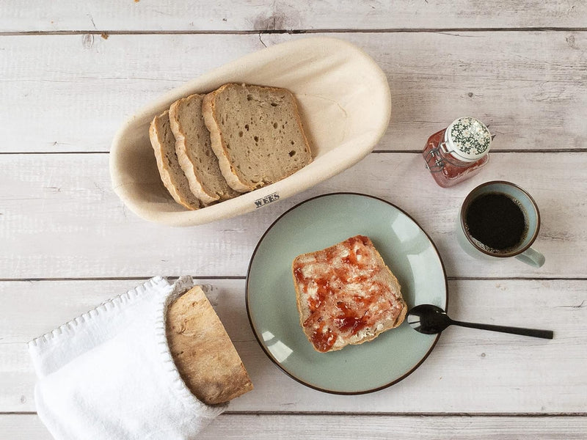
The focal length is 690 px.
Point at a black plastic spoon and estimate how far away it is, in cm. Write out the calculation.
Position in the image: (442, 320)
Edge pixels: (409, 316), (552, 335)
Size in pixels = √((552 − 409)² + (335 − 316)²) = 144 px
Real size ≈ 15.1 cm
Distance = focal length × real size ÷ size in pixels = 690 × 15.1 ÷ 144 = 72.4 cm
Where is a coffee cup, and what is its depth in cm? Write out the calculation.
Position in the image: (500, 223)
Edge pixels: (464, 199), (544, 259)
Size in pixels = √((544 − 464)² + (259 − 199)²) = 100 px
Real size ≈ 10.4 cm
Distance = focal length × real size ÷ size in pixels = 690 × 10.4 ÷ 100 = 71.8 cm
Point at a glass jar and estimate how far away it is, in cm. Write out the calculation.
Position in the image: (457, 151)
Edge pixels: (432, 176), (484, 125)
Size in pixels = √((484 − 432)² + (176 − 125)²) = 73 px
Real size ≈ 7.4 cm
Distance = focal length × real size ÷ size in pixels = 690 × 7.4 ÷ 73 = 69.9 cm
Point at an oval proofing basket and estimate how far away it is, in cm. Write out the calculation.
Position in the image: (323, 110)
Edge pixels: (112, 185), (385, 77)
Size in pixels = √((385 − 112)² + (185 − 77)²) = 294 px
Real size ≈ 30.1 cm
Distance = focal length × real size ÷ size in pixels = 690 × 30.1 ÷ 294 = 70.6 cm
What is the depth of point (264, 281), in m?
0.730
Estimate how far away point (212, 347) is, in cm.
66.3
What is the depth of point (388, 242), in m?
0.741
